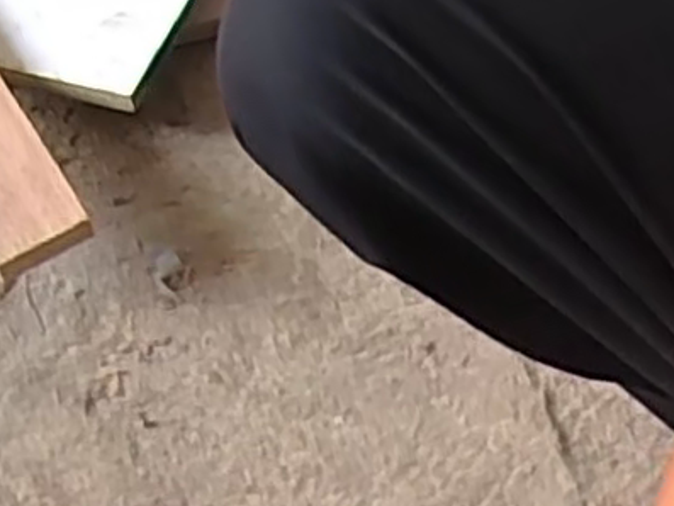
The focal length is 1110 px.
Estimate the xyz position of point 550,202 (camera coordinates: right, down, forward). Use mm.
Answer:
(57, -14, 296)

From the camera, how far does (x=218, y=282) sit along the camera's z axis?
0.64m

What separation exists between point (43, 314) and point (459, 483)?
0.25m

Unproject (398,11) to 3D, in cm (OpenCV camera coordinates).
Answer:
(1.6, -6.4, 29.1)

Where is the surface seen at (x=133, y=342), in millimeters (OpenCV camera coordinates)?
(-114, 49, 620)

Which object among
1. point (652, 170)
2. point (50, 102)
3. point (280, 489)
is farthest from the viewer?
point (50, 102)

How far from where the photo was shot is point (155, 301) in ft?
2.09

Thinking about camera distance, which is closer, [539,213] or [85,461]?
[539,213]

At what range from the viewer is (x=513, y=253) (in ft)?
1.01

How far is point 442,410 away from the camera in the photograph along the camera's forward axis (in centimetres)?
59.7

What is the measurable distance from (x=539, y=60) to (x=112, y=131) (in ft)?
1.47

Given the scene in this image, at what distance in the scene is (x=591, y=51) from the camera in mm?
292

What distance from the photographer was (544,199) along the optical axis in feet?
0.97

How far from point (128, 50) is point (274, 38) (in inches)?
16.11

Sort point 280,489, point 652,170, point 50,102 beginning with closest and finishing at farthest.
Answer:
point 652,170 → point 280,489 → point 50,102

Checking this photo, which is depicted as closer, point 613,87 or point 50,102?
point 613,87

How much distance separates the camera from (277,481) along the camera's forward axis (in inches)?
22.72

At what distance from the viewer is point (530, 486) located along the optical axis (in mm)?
575

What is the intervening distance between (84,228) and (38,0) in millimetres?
204

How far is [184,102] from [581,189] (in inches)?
18.17

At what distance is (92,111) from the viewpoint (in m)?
0.69

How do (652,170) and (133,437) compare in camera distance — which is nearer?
(652,170)

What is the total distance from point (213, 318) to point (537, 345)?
1.080ft
